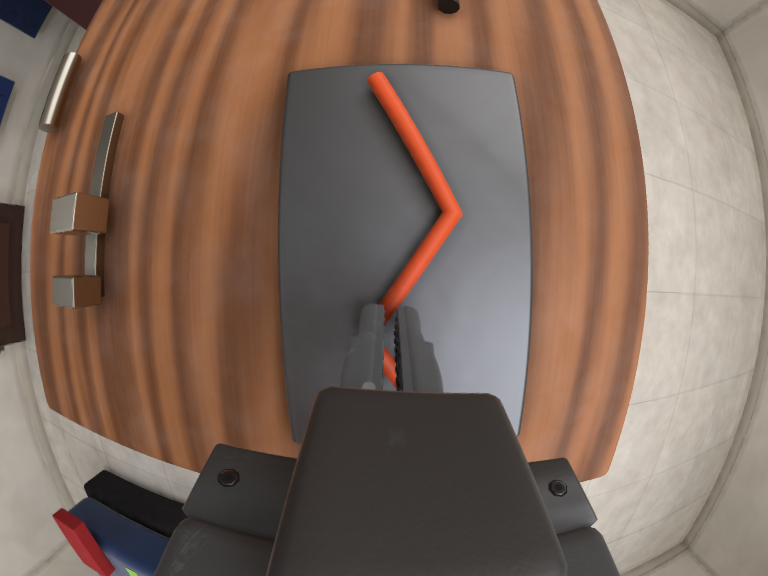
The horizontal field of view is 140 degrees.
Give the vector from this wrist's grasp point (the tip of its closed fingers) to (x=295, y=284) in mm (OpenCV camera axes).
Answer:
(-56, -19, 15)

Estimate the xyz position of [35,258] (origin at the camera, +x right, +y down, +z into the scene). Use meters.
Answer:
(-0.407, -0.034, 0.200)

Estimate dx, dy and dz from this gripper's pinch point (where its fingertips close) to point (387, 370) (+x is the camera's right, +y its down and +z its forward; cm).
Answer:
(-0.1, 2.9, 0.4)

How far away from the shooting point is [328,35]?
184mm

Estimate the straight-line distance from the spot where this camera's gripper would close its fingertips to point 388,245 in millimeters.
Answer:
44

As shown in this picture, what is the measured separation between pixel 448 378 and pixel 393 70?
0.20 meters

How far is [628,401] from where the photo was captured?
0.20 meters

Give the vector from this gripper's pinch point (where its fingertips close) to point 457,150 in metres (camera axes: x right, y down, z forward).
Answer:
(0.042, -0.101, 0.009)

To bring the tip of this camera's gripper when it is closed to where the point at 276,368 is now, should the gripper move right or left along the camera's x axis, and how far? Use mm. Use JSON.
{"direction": "left", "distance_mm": 76}

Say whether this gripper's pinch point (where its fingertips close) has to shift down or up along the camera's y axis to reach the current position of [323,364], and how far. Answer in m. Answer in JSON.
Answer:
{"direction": "down", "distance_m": 0.030}

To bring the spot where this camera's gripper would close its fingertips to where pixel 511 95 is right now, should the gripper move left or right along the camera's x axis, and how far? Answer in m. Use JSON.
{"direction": "right", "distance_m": 0.084}

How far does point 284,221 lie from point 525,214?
149mm

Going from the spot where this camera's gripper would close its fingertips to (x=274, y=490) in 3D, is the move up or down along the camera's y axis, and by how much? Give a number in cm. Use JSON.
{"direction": "down", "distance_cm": 2.1}

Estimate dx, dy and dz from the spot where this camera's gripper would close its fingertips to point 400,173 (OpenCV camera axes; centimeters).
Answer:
(0.7, -8.5, 1.0)

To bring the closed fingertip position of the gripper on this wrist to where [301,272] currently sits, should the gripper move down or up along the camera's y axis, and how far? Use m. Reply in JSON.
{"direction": "up", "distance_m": 0.026}

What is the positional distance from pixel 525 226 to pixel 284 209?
0.15 m

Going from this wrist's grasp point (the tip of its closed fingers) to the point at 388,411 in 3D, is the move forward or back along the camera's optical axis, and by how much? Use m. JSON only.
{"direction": "back", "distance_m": 0.124}

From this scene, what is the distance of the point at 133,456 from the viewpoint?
106.2cm

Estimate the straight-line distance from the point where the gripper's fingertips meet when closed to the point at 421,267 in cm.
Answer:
3.3

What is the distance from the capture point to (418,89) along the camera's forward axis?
17.4cm
